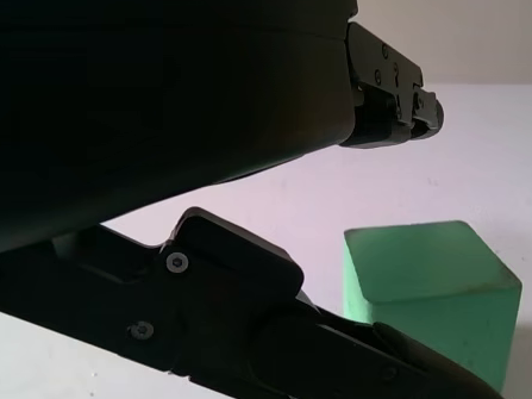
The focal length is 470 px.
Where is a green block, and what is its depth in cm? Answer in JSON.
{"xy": [435, 293], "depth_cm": 13.5}
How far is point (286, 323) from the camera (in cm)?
8.6
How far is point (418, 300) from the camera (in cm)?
13.4
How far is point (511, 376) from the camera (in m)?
0.169
